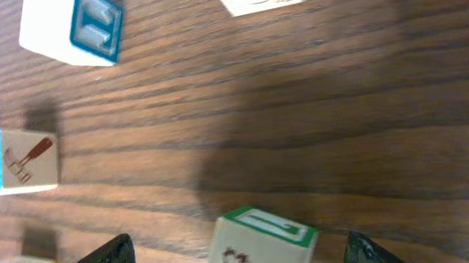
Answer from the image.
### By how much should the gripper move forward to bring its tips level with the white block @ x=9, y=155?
About 2.0in.

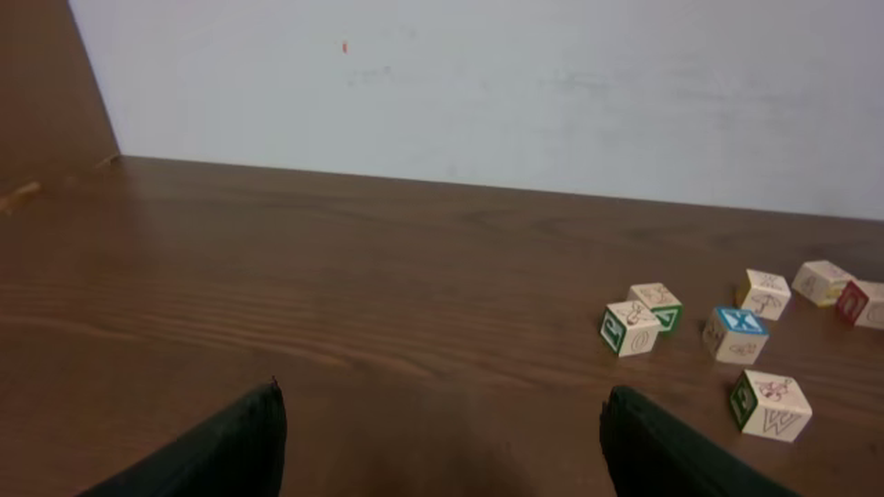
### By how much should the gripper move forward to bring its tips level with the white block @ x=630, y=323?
About 8.0in.

